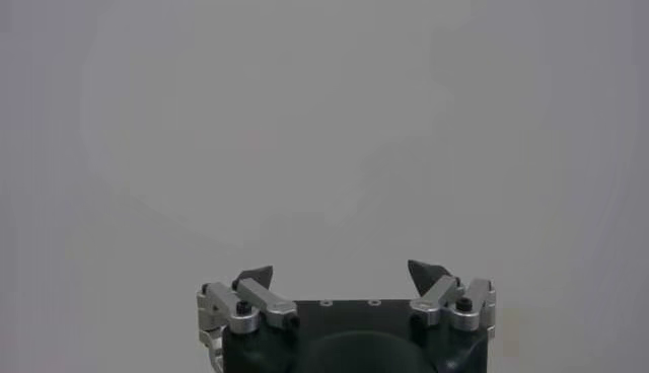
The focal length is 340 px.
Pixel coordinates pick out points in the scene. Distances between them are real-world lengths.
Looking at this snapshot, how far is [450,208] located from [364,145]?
15.1 cm

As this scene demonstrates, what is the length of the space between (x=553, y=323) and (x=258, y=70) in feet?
1.773

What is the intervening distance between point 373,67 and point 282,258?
0.304 meters

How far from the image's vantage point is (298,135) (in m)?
0.481

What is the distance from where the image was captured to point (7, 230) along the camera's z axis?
52.7 cm

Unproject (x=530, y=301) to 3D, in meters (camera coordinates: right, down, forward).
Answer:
(0.280, 0.150, 0.456)

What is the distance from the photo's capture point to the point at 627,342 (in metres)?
0.432

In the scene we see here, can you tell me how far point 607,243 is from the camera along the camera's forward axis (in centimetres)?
44.3

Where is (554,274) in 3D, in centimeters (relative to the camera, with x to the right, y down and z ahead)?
(31.1, 11.2, 45.3)

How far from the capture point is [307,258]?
49.3 centimetres

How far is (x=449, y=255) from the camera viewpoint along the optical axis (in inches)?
18.70

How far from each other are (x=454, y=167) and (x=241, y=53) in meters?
0.345

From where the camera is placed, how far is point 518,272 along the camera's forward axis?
0.461 m

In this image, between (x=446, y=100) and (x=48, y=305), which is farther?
(x=48, y=305)

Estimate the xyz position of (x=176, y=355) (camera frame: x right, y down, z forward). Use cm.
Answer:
(-23.4, 25.3, 51.5)

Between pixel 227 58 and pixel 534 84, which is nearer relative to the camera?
pixel 534 84

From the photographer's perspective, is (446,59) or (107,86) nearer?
(446,59)

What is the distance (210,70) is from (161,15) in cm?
11.2

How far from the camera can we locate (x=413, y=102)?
1.518ft

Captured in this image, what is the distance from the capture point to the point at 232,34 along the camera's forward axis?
481 millimetres

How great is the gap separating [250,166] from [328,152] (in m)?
0.115
